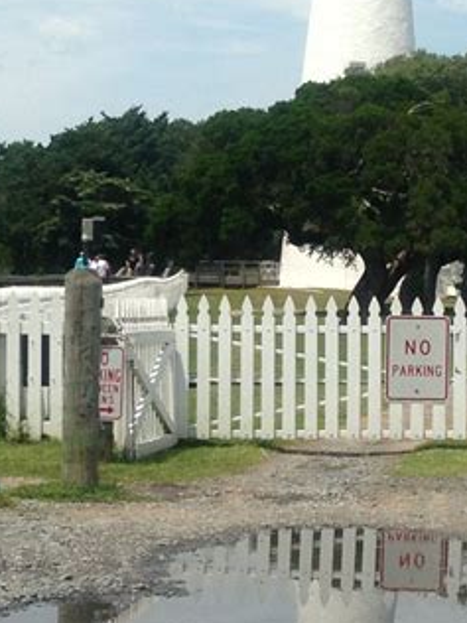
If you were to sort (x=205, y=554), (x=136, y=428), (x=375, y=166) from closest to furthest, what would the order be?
(x=205, y=554) < (x=136, y=428) < (x=375, y=166)

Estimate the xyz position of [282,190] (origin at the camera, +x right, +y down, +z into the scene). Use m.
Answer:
(1.33, -3.26, 50.27)

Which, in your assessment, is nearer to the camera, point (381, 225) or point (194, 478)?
point (194, 478)

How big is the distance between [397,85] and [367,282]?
9054mm

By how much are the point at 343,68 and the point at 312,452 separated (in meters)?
53.2

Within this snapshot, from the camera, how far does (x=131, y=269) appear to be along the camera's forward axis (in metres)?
72.7

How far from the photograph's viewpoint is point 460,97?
57.0m

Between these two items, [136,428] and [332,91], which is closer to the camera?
[136,428]

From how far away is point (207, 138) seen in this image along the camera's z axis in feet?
190

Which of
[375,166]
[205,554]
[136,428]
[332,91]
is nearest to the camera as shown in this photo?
[205,554]

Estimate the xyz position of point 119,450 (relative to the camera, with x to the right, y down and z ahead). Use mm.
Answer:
(-950, 1156, 15564)

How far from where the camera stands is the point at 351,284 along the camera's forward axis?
69149 millimetres

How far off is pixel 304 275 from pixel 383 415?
52321 mm

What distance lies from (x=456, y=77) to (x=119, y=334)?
142 feet

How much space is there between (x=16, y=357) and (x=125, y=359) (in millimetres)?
1643

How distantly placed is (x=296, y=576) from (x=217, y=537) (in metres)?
1.38

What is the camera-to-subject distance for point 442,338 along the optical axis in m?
16.6

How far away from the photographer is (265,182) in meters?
51.1

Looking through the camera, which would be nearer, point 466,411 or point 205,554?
point 205,554

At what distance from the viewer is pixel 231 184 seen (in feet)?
166

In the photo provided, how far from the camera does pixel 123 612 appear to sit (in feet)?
30.6

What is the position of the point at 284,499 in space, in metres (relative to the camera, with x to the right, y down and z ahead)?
(0.37, 1.34, 13.31)

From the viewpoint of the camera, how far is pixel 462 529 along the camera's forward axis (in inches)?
471
